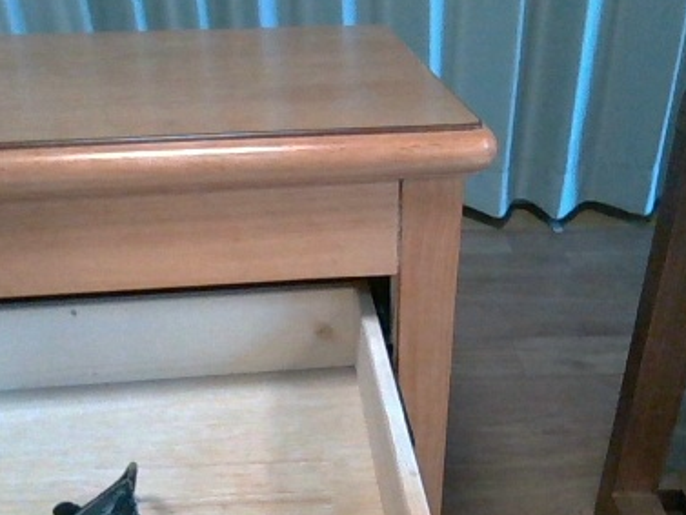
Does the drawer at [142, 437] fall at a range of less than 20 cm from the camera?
no
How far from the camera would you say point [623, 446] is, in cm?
around 71.9 cm
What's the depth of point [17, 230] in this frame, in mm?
around 409 mm
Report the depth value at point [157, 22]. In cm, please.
around 135.9 cm
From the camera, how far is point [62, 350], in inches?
around 19.7 in
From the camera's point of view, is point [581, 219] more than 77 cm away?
yes
